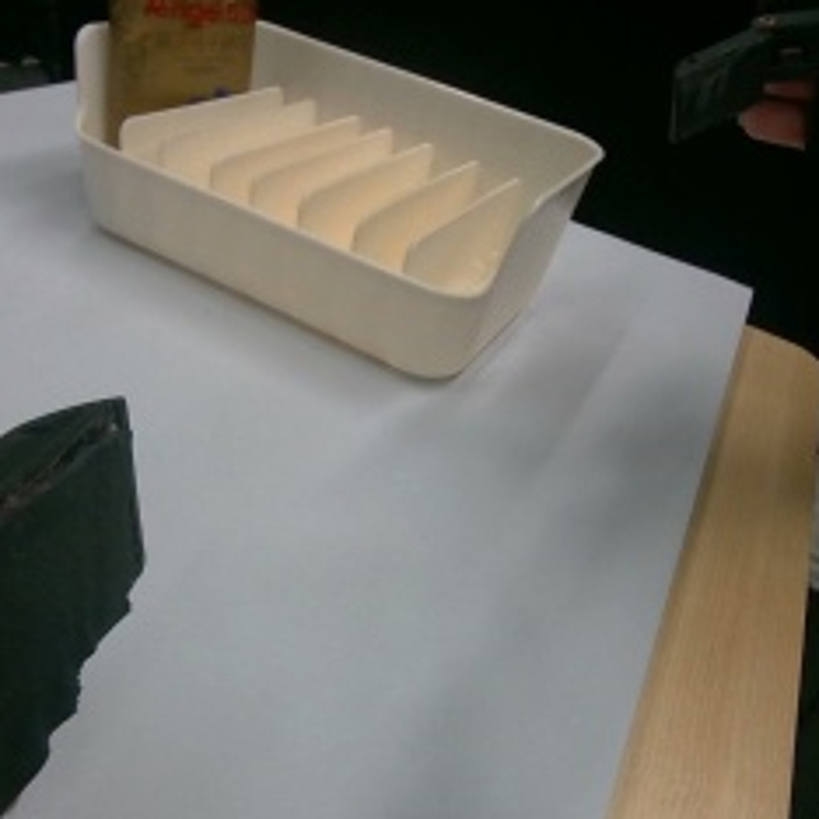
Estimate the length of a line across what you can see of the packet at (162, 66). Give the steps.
Real size ≈ 7.4 cm
Opposite edges: (110, 66), (250, 66)
Size in pixels = 250 - 110 = 140 px
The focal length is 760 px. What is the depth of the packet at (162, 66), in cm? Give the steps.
Depth = focal length · real size / size in pixels = 760 · 7.4 / 140 = 40.2 cm
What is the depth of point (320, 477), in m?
0.278
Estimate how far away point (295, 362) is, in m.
0.332
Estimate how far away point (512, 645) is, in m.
0.236
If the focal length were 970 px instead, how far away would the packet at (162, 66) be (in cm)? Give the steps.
Depth = focal length · real size / size in pixels = 970 · 7.4 / 140 = 51.3 cm
